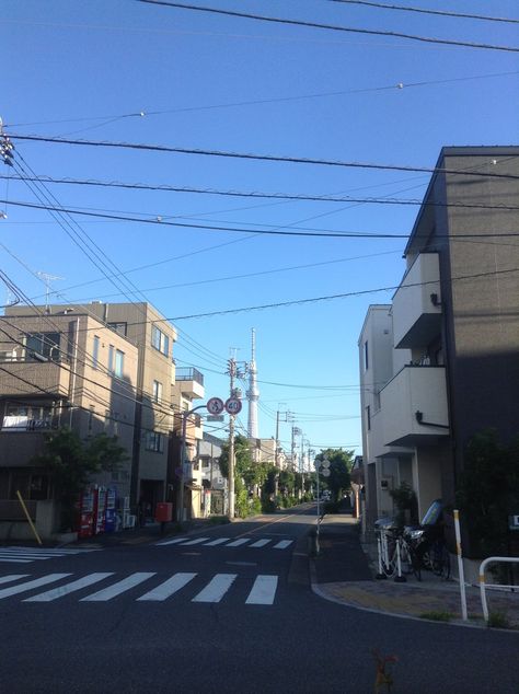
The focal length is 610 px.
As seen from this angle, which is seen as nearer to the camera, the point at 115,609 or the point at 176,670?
the point at 176,670

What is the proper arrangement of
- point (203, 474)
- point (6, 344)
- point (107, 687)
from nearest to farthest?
point (107, 687) < point (6, 344) < point (203, 474)

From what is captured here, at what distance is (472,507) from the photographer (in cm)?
1239

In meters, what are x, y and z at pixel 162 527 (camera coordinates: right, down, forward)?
(-4.60, 8.56, 28.92)

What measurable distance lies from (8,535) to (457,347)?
20.1 meters

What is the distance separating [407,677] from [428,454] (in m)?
12.2

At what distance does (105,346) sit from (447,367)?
67.0 feet

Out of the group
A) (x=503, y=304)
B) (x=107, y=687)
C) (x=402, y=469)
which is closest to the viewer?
(x=107, y=687)

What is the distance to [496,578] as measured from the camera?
1195 centimetres

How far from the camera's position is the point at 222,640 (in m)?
7.26

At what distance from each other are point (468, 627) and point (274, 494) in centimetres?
6211

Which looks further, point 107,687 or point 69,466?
point 69,466

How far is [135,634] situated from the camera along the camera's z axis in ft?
24.9

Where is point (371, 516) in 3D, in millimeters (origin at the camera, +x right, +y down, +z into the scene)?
(5263, 7933, 28547)

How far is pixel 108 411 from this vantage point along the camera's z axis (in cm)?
3153

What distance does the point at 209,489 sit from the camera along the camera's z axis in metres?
55.6

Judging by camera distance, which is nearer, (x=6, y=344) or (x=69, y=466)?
(x=69, y=466)

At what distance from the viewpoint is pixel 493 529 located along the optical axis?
39.9 feet

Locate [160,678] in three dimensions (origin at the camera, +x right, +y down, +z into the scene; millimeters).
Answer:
(-933, 3118, 5730)

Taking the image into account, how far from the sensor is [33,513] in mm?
25750

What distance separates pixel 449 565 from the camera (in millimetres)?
13648

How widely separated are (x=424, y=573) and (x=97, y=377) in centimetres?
1975

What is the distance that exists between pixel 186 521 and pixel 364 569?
2247 cm
